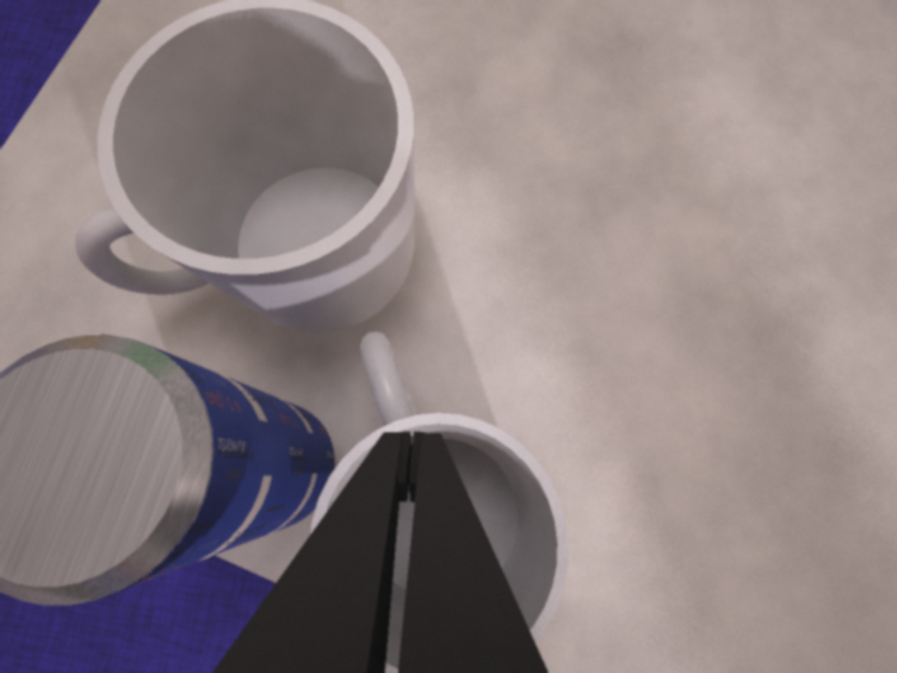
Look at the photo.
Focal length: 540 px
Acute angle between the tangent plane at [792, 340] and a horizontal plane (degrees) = 0
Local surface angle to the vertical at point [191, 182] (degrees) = 3
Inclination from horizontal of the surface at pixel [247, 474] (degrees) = 90
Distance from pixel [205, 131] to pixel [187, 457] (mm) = 154
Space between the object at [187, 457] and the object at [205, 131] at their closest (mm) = 28
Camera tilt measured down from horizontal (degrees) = 77
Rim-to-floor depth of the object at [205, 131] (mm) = 90
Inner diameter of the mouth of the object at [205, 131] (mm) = 89
